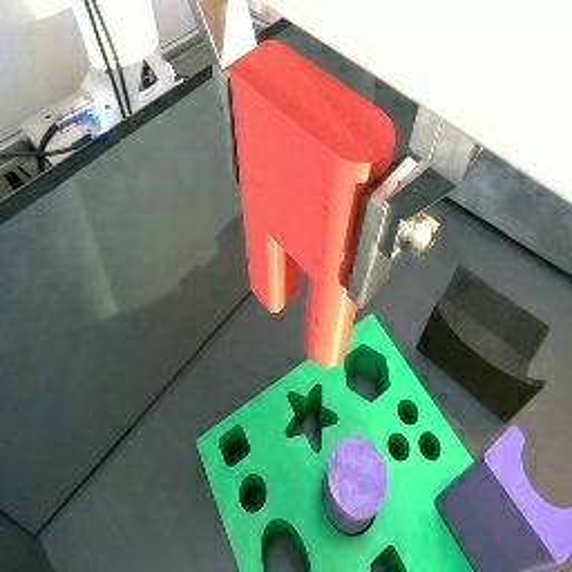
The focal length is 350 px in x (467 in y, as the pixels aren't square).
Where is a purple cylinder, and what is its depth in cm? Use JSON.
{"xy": [354, 492], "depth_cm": 28.2}
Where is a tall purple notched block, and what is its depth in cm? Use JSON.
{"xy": [492, 510], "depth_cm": 25.4}
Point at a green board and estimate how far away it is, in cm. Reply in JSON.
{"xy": [264, 474], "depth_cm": 33.7}
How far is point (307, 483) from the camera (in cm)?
33.4
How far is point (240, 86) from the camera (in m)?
0.132
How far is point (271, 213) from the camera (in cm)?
15.5
